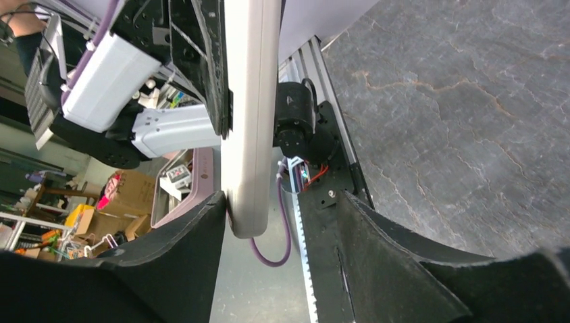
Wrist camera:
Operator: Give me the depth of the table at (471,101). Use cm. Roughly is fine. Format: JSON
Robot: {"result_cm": 36}
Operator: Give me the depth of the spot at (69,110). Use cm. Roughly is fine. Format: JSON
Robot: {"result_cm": 35}
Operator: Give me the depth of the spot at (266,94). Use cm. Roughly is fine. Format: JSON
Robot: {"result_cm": 11}
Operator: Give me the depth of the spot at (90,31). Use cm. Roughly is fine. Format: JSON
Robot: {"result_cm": 57}
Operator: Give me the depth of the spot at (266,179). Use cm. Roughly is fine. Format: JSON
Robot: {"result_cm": 13}
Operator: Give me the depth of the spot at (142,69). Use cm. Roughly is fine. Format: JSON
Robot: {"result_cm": 30}
